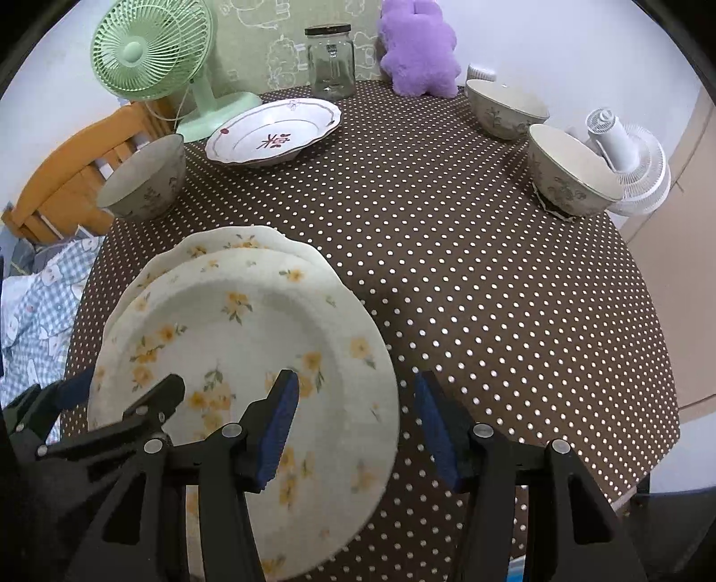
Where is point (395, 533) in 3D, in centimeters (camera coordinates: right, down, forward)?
(2.4, 13.9, 12.6)

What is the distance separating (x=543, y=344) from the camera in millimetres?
177

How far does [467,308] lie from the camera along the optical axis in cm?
19.1

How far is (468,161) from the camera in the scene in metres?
0.27

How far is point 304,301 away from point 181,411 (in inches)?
3.84

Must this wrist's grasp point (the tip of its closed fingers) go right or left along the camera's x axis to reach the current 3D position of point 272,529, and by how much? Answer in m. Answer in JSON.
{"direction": "left", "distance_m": 0.038}

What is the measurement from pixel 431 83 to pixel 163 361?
51.3 cm

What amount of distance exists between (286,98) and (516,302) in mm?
491

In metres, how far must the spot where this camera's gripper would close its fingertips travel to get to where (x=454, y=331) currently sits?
0.09

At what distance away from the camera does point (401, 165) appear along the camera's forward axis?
0.27m

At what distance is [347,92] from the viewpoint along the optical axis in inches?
13.84

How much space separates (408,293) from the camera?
19.8 centimetres

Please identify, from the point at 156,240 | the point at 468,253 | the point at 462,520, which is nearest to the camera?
the point at 462,520

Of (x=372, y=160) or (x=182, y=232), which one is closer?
(x=182, y=232)

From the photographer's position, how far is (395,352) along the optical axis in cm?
17.9

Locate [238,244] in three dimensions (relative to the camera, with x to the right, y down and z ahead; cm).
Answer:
(-8.2, -4.3, 17.8)

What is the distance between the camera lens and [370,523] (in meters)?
0.13

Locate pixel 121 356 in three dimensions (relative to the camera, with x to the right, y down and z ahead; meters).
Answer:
(-0.146, 0.031, 0.123)

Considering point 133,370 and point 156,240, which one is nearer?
point 133,370

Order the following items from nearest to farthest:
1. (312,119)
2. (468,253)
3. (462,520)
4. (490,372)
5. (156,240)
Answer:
1. (462,520)
2. (490,372)
3. (468,253)
4. (156,240)
5. (312,119)

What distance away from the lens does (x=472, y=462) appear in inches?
2.51

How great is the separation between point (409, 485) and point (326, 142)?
0.35 m

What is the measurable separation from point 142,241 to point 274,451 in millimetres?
299

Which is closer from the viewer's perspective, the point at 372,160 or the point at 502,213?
the point at 502,213

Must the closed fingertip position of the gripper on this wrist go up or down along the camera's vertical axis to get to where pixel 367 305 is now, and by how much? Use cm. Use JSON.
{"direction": "up", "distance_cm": 3.7}

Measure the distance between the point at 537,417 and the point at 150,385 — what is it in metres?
0.26

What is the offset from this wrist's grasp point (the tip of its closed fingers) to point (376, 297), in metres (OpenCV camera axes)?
(0.014, -0.043, 0.069)
